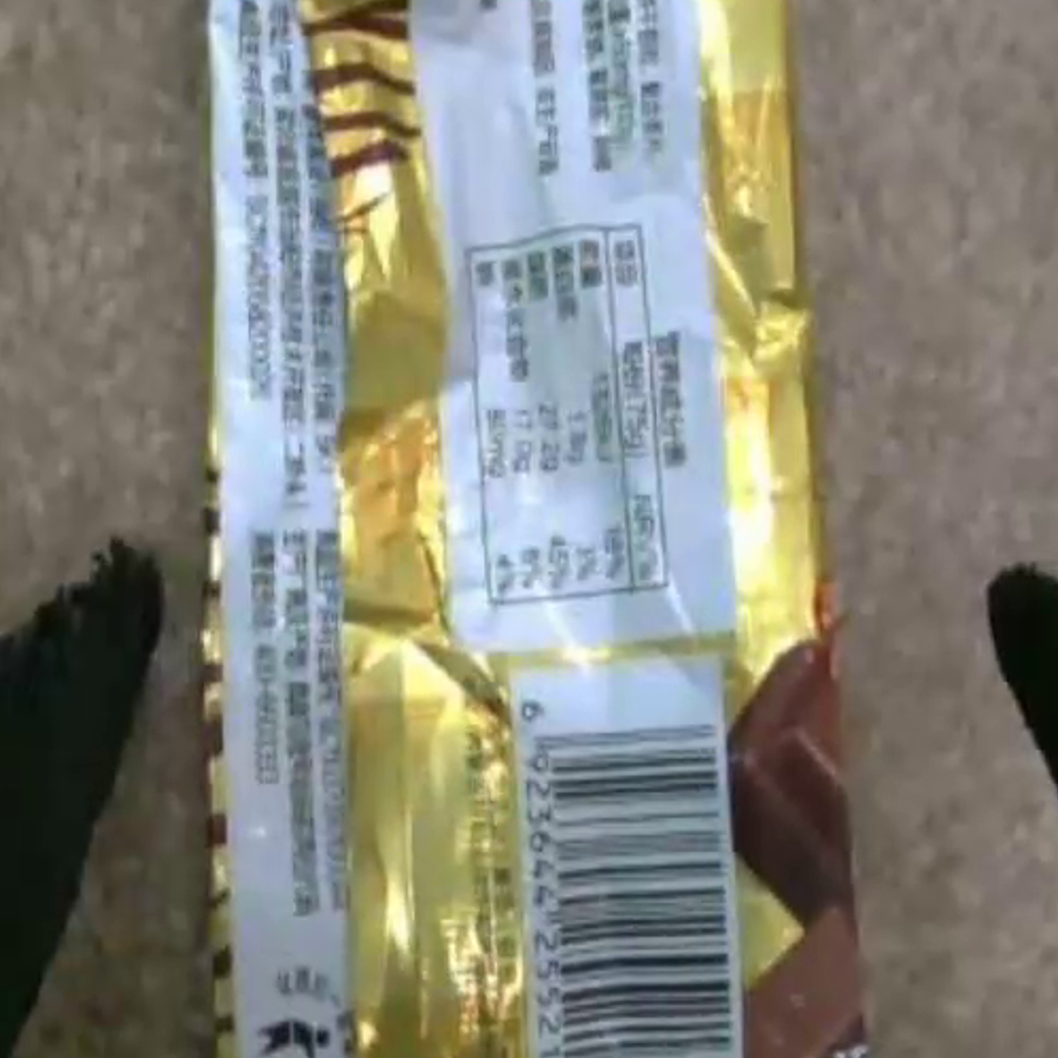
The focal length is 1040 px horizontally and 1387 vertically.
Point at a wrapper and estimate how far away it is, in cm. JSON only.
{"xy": [615, 1056], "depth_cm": 12.1}
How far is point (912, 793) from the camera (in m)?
0.152
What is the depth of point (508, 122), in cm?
12.0
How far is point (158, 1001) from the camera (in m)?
0.117
